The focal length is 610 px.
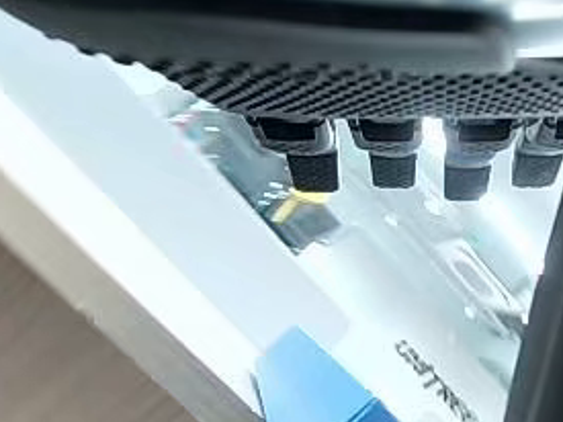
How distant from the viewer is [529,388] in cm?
5.9

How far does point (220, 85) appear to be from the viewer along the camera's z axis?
0.270ft

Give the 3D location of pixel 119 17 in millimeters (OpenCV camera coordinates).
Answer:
(-13, -16, 60)

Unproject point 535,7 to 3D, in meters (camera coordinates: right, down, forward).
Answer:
(0.020, -0.017, 0.049)

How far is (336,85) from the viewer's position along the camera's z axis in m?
0.076

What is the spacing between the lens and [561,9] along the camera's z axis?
0.160ft

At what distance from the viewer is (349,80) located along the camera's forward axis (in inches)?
2.93

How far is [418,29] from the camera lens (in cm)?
5.3

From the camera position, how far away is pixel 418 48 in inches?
2.19

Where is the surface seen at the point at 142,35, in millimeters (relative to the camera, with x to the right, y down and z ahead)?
(-12, -15, 62)

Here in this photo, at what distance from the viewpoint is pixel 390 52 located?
0.057m

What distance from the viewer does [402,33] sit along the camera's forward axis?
54 millimetres
